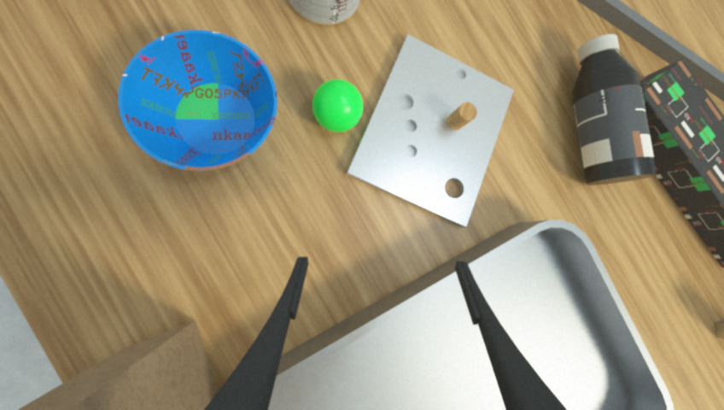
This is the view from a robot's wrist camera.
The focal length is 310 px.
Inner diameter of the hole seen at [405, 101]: 0.015 metres
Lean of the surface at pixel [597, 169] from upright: 5 degrees
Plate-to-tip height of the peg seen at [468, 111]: 0.022 metres
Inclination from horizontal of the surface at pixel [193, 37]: 64 degrees
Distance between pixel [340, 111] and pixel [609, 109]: 0.232 metres
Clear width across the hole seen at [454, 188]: 0.018 metres
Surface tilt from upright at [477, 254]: 1 degree
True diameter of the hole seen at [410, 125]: 0.011 metres
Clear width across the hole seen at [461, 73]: 0.010 metres
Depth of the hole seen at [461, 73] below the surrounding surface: 0.003 metres
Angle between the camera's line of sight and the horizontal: 78 degrees
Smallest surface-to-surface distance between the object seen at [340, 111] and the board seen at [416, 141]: 0.010 metres
